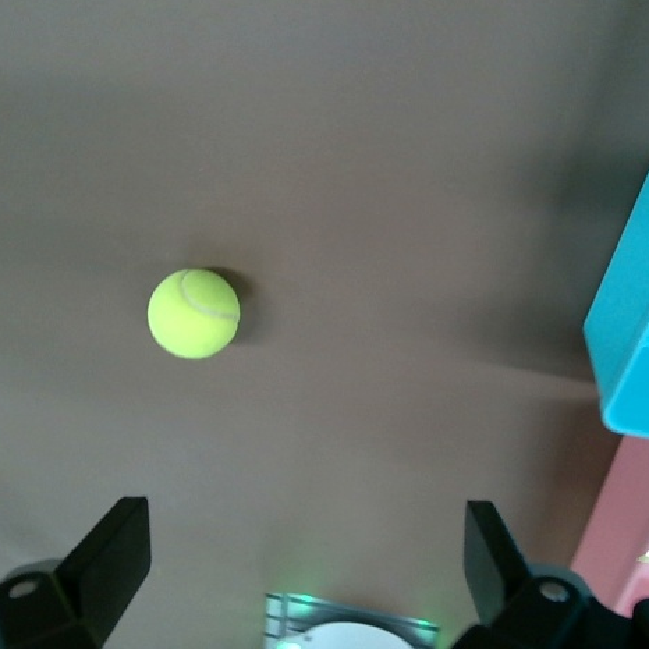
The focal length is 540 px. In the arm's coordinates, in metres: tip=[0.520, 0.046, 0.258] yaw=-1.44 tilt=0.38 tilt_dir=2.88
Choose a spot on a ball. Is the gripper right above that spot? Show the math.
Ball: at (194, 315)
Where the gripper would land: (381, 242)
Offset right in the picture ~ -0.124 m
Offset up in the picture ~ -0.038 m
Picture right, in the arm's axes = (cos(yaw), sin(yaw)) = (cos(-1.44), sin(-1.44)) = (0.130, -0.991)
Picture up, in the arm's axes = (-sin(yaw), cos(yaw)) = (0.991, 0.130)
Move = offset right * picture right + offset up * picture up = -0.124 * (0.130, -0.991) + (-0.038) * (0.991, 0.130) = (-0.054, 0.118) m
Goal = tip + move = (0.520, 0.046) + (-0.054, 0.118) = (0.466, 0.164) m
Length of the move = sqrt((-0.054)**2 + 0.118**2) = 0.130 m
Lined up (within 0.02 m)? 0.130 >= 0.02, so no
